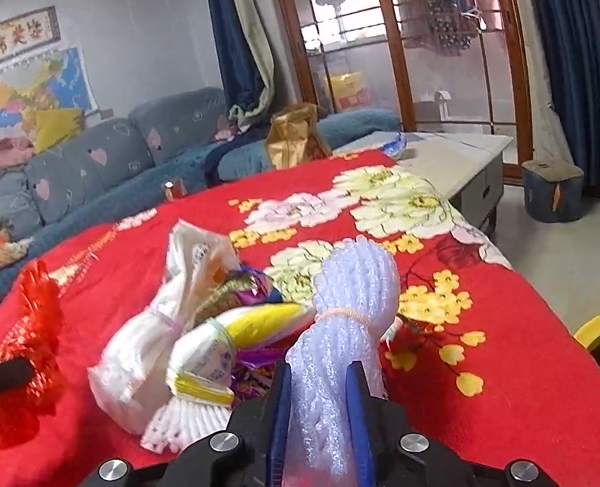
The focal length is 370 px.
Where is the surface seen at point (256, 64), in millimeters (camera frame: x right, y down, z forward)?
(-331, -1347, 2475)

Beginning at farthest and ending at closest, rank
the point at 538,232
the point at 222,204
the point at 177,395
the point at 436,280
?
the point at 538,232, the point at 222,204, the point at 436,280, the point at 177,395

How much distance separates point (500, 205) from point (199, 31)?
301.7cm

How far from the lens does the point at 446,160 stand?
112.7cm

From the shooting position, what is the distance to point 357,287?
0.164 meters

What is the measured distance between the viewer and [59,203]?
2092mm

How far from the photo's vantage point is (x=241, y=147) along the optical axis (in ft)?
6.976

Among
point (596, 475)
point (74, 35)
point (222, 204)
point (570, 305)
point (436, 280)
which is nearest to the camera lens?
point (596, 475)

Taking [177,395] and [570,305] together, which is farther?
[570,305]

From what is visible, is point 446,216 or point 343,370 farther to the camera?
point 446,216

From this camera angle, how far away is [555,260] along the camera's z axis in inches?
46.50

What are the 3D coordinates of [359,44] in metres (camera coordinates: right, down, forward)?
(0.407, -1.452, 2.320)

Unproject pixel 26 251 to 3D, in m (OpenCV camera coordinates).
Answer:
(-1.438, -0.006, 1.520)

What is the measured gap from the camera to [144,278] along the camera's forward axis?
0.426m

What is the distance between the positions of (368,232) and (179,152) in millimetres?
2662

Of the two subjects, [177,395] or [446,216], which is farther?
[446,216]

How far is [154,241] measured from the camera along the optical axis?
56.4 centimetres

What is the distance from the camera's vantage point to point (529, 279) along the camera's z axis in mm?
1135

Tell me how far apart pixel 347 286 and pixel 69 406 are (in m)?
0.270

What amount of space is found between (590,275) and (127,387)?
57.72 inches

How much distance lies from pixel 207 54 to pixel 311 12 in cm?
115.2

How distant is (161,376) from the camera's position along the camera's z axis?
20.6cm

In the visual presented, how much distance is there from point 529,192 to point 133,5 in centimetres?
342.5
